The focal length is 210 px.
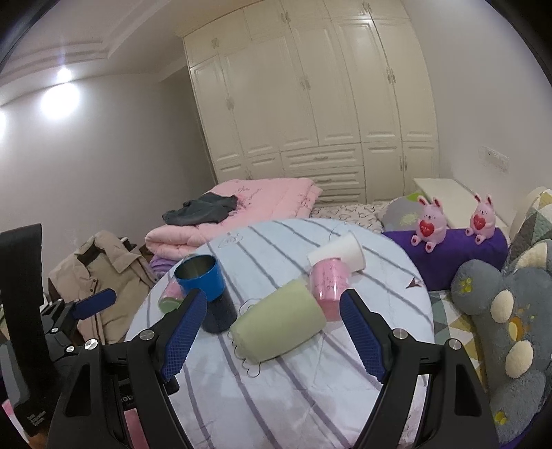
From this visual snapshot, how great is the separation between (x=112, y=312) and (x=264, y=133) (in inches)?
77.67

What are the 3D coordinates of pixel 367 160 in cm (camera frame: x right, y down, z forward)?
(89.6, -71.6, 177.8)

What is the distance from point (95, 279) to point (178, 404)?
807 millimetres

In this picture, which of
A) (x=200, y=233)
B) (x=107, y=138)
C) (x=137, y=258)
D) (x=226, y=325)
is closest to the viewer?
(x=226, y=325)

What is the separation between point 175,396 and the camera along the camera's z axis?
0.204 m

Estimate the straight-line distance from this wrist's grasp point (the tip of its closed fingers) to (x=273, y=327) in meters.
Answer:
0.119

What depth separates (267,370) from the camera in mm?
234

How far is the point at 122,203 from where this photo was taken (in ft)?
6.890

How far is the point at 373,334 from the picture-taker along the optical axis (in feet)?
0.238

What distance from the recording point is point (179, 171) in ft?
10.099

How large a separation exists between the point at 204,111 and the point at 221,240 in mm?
2096

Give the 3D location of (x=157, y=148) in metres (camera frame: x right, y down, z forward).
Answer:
(-1.648, -1.267, 2.563)

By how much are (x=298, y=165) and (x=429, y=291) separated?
5.676 ft

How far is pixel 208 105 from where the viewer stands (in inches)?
77.11

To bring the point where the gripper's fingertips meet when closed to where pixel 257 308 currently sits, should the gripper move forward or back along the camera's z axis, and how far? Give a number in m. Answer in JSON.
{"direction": "forward", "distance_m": 0.122}

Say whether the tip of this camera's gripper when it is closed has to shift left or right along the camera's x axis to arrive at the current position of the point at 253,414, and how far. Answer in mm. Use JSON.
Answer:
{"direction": "left", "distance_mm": 22}

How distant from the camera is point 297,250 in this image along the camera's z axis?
0.464 metres

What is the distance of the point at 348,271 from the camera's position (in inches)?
11.55

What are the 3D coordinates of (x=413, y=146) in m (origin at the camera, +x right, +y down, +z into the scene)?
(1.309, -0.840, 1.530)

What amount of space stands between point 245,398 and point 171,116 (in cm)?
363.1

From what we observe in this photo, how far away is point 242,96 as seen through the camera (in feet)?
5.950

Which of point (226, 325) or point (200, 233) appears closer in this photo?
point (226, 325)

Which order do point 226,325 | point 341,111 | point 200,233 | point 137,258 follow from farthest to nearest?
point 341,111
point 200,233
point 137,258
point 226,325

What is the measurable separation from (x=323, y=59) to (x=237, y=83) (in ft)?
2.946

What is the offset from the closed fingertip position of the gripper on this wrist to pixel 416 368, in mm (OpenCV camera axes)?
(49, 9, -78)

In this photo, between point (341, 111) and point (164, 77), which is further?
point (164, 77)

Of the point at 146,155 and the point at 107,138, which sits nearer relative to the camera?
the point at 107,138
